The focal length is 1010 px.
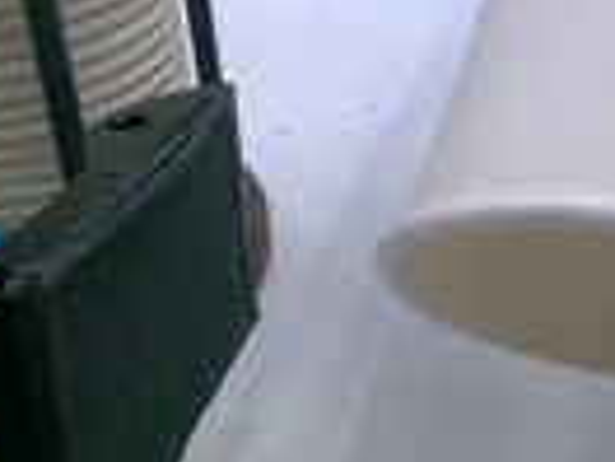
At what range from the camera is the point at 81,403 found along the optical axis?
76 millimetres

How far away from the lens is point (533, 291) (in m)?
0.11

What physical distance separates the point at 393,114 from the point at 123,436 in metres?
0.28

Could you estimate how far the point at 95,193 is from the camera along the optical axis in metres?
0.09

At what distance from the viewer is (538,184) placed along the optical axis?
0.10 m

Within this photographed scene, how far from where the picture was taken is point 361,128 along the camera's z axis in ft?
1.15

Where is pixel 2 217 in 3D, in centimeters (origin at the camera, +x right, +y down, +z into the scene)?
(-6.5, -0.4, 24.5)

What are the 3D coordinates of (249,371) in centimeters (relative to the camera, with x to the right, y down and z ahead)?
(-1.3, 3.4, 26.2)

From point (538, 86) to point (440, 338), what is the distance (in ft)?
0.54

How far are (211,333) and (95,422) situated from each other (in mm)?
20

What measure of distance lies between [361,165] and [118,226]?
25.6 cm

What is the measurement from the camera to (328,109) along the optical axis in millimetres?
365

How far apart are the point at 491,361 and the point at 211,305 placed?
6.71 inches

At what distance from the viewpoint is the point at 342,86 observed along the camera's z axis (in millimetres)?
378

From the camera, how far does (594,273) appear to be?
10.4cm

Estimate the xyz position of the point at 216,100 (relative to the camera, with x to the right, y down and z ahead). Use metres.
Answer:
(-0.008, -0.012, 0.099)

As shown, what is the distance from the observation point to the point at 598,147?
0.10 metres

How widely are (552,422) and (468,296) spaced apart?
0.13m
